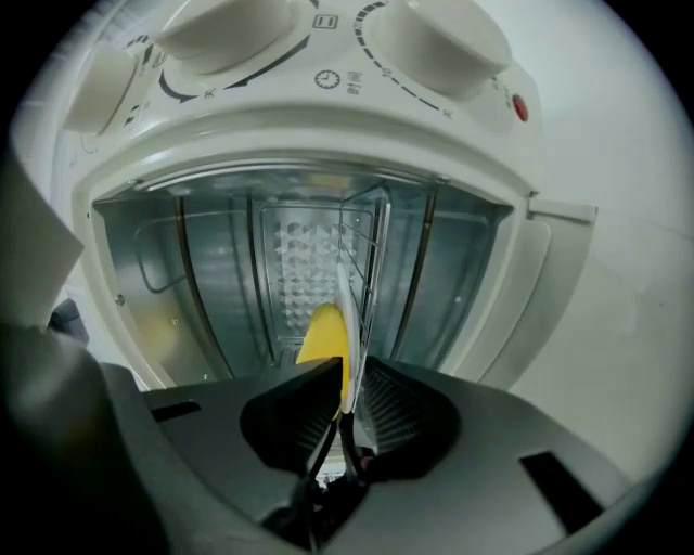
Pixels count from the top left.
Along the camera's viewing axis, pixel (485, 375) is 0.093 meters out.
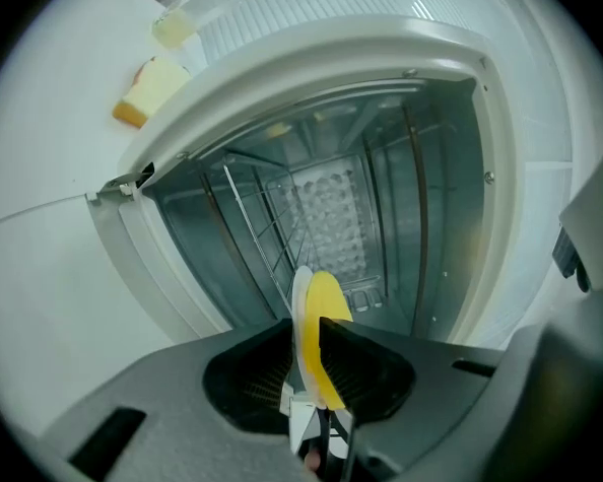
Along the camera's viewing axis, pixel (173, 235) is 0.100 meters out.
